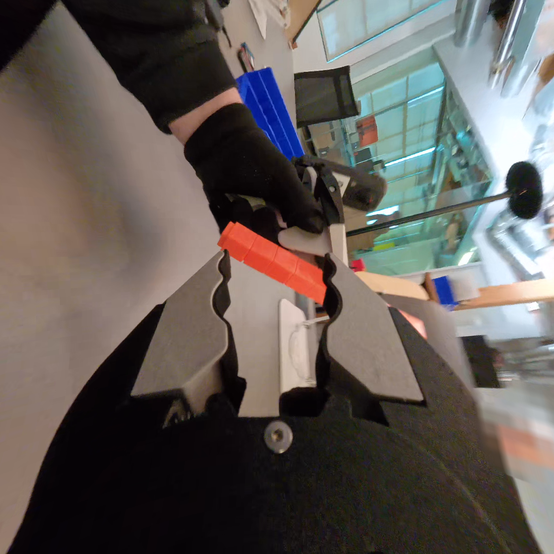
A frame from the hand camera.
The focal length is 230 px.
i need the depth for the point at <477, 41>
It's roughly 347.1 cm from the lens.
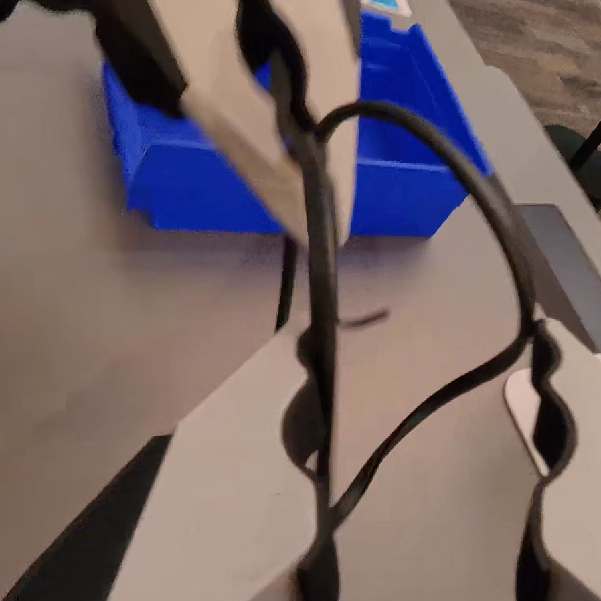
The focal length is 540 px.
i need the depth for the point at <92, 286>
It's roughly 44.5 cm from the lens.
